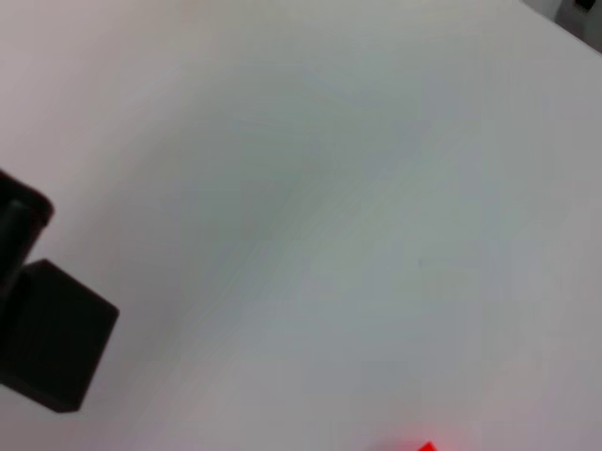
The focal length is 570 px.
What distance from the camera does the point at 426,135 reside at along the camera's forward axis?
0.21 m

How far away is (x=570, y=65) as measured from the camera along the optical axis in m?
0.21

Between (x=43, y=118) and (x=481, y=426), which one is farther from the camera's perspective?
(x=43, y=118)

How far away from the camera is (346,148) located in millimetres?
215

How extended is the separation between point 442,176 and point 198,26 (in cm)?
11.4

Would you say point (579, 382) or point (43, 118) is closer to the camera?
point (579, 382)

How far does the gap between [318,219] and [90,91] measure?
107 millimetres

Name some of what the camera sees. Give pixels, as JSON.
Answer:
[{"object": "red block", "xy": [425, 447]}]

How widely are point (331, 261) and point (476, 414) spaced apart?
71mm

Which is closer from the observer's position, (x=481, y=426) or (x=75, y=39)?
(x=481, y=426)

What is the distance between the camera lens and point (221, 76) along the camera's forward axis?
22.7 cm

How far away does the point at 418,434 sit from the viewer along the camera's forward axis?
0.19 m

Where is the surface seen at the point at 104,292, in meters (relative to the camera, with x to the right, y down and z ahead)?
(-0.071, 0.024, 0.216)

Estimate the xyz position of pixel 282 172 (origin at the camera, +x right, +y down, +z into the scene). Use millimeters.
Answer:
(-5, -22, 217)

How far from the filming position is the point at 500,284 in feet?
0.66

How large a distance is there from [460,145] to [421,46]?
0.04 metres

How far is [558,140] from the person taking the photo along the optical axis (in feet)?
0.68

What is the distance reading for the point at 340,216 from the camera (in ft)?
0.69
